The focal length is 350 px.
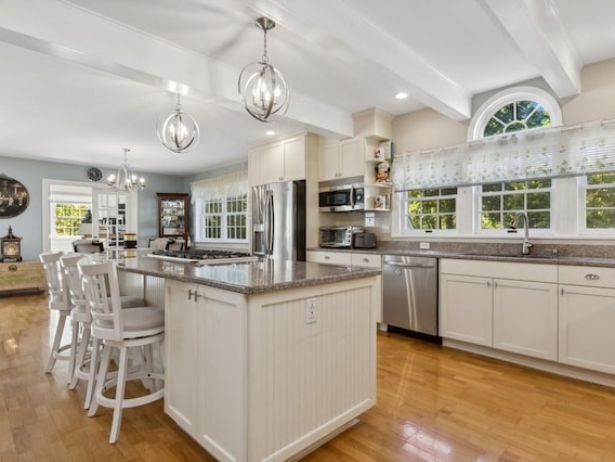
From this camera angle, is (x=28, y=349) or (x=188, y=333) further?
(x=28, y=349)

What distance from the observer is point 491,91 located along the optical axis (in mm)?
3665

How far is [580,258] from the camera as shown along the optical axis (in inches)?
114

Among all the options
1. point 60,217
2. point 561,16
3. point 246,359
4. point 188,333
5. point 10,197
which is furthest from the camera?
point 60,217

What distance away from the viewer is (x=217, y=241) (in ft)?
24.2

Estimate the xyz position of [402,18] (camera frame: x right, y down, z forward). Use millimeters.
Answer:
(649, -1451, 2429)

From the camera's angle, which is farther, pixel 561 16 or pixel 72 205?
pixel 72 205

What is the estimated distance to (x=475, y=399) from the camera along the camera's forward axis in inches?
94.0

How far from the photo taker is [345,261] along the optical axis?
406 cm

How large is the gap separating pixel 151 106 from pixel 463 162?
11.3ft

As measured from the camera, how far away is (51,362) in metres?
2.78

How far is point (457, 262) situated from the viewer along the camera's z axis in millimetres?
3320

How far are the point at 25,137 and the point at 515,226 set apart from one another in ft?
20.9

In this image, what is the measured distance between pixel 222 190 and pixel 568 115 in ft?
18.2

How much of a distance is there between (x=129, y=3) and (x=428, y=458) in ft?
10.1

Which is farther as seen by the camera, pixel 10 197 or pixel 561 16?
pixel 10 197

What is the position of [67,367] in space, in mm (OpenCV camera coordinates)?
(-2028, 1149, 2935)

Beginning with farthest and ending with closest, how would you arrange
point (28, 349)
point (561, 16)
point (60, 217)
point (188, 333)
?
point (60, 217), point (28, 349), point (561, 16), point (188, 333)

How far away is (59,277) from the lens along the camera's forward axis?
8.81 feet

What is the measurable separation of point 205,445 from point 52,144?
553cm

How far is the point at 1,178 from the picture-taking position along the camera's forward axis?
603 centimetres

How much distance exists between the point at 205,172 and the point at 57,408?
20.2ft

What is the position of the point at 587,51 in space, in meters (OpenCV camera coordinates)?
(2.27, -1.45, 2.91)
